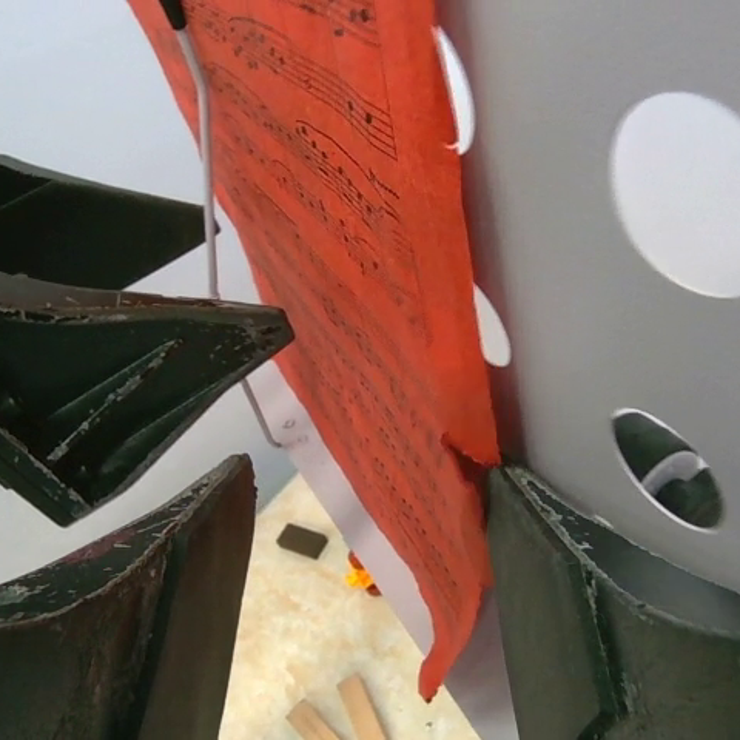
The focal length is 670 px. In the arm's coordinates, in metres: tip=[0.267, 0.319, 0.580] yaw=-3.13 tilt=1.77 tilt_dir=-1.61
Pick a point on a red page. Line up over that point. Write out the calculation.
Red page: pixel (333, 119)
Going straight down, the gripper lands at: (442, 666)
Offset right in the picture: about 0.012 m (as if seen from straight overhead; perspective puts the point's pixel left of the landing spot)
Offset up in the picture: about 0.016 m
Picture right, in the arm's axes = (cos(yaw), sin(yaw)) = (cos(-3.13), sin(-3.13)) = (-1.000, -0.012)
Picture up, in the arm's axes = (-sin(yaw), cos(yaw)) = (0.012, -1.000)
Move = offset right * picture right + offset up * picture up = 0.012 * (-1.000, -0.012) + 0.016 * (0.012, -1.000) = (-0.012, -0.016) m
Goal = tip + move = (0.267, 0.319) + (-0.012, -0.016) = (0.255, 0.303) m
Length of the move = sqrt((-0.012)^2 + (-0.016)^2) = 0.02000 m
Already lined up (within 0.02 m)? 0.02000 >= 0.02, so no
